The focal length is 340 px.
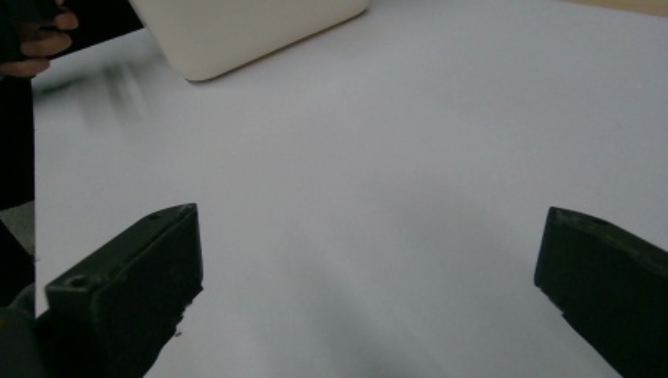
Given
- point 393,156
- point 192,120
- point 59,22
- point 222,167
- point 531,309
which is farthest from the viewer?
point 59,22

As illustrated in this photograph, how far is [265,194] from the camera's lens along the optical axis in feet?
0.732

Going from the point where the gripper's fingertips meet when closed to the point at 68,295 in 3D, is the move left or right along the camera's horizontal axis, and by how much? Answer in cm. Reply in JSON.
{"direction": "left", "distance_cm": 5.1}

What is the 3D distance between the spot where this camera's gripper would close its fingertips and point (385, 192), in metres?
0.094

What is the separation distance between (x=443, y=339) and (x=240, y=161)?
0.586ft

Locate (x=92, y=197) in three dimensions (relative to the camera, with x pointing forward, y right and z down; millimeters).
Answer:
(259, -184, 7)

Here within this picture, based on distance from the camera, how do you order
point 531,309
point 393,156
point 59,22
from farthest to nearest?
point 59,22
point 393,156
point 531,309

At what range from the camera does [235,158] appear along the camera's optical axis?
25.6 cm

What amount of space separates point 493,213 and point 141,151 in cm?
27.4

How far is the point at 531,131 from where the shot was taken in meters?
0.217

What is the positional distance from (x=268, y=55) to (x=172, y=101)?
11.2 cm

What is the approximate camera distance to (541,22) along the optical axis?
0.319 metres

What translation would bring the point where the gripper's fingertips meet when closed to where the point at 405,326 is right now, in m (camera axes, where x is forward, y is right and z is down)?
(0.036, 0.023, 0.054)

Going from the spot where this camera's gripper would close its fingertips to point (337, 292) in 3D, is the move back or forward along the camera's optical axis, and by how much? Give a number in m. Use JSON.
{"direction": "forward", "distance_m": 0.054}

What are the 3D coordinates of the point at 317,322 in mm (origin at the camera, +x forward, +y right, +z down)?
(158, -7, 62)

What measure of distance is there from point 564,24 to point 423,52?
0.130 meters

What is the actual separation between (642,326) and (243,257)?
0.168 m

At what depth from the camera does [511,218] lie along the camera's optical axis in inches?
6.90

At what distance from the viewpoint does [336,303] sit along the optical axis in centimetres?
16.3

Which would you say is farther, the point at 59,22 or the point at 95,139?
the point at 59,22

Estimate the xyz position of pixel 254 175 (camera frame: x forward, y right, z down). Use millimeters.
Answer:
(237, -55, -9)

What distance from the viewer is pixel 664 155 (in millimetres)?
184

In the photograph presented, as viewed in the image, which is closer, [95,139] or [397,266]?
[397,266]

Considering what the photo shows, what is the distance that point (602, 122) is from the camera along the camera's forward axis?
21.2cm

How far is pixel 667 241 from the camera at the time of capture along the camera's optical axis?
15.2cm

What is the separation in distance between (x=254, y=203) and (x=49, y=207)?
0.175 metres

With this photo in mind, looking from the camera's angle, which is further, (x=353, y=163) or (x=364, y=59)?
(x=364, y=59)
